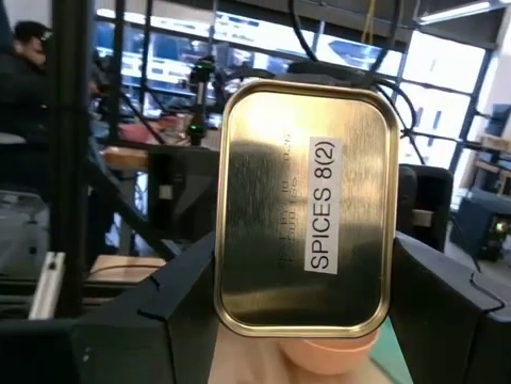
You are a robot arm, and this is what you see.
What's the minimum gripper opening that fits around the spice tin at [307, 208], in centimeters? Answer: About 4.6 centimeters
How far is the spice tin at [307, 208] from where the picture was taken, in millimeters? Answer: About 89 millimeters
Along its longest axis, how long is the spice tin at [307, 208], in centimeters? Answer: About 6.5 centimeters
